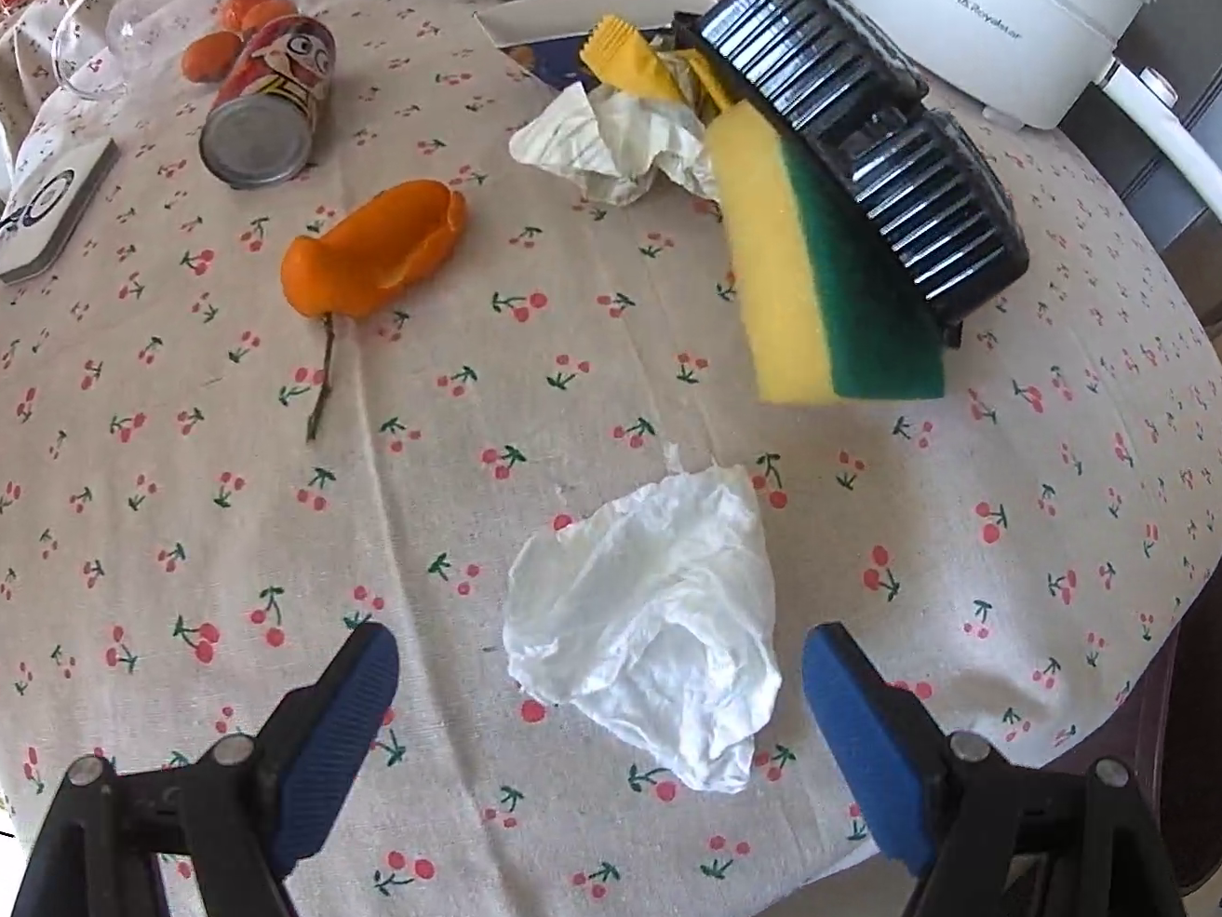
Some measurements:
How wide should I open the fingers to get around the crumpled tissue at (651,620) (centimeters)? 6.3
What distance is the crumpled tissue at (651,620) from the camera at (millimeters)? 132
